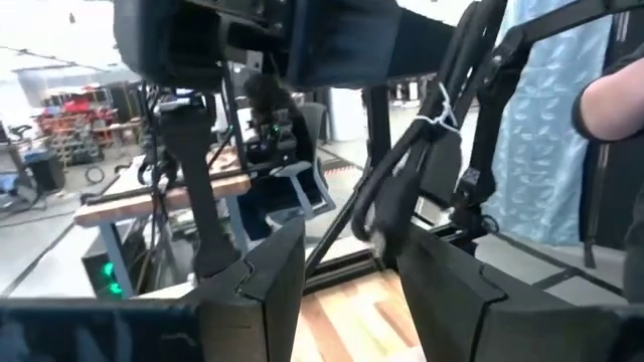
- Estimate how far from the lens the spot at pixel <383, 60> is.
- 0.15 m.
- Estimate how far from the lens the spot at pixel <598, 50> is.
- 1.78 m.
- Estimate how far from the lens the spot at pixel <43, 25> is.
- 4.40 m.
- Estimate how far from the lens the spot at pixel <469, 239> is.
- 0.81 m.
